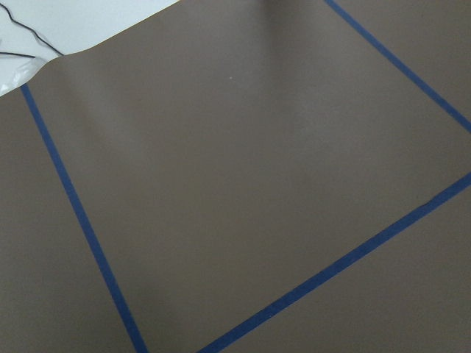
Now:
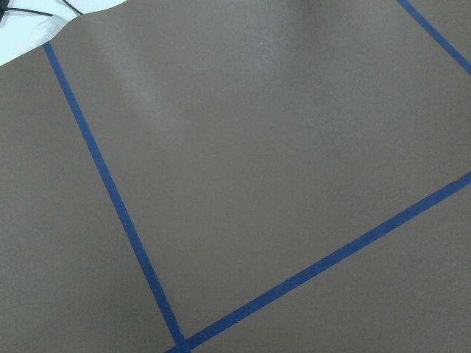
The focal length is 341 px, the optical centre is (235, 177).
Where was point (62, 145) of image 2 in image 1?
[37, 183]
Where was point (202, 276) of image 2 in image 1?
[175, 310]
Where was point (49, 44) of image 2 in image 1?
[26, 85]
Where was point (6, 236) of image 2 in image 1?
out of view
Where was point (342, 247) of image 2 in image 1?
[315, 274]
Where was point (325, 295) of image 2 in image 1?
[300, 324]
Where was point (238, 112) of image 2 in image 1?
[209, 143]
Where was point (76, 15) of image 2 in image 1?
[57, 56]
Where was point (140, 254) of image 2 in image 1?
[112, 290]
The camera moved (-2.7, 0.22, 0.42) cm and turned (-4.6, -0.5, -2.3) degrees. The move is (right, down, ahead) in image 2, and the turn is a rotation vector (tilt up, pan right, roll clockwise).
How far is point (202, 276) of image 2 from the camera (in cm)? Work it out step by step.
Same point in image 1: (175, 310)
Lens distortion: small
With the camera's turn undone = (175, 310) rotated by (4.6, 0.5, 2.3) degrees = (175, 277)
Parallax in x = 175 - 202 = -27 px
Pixels from centre = 175 - 235 = -60 px
Depth = (focal length * move right - pixels from centre * move ahead) / parallax = (341 * (-2.7) - (-60) * 0.42) / (-27) = (-920.7 - (-25.2)) / (-27) = -895.5 / (-27) = 33.2 cm
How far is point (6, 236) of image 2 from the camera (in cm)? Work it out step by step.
Same point in image 1: out of view, so can't triangulate
Estimated depth: about 36.3 cm
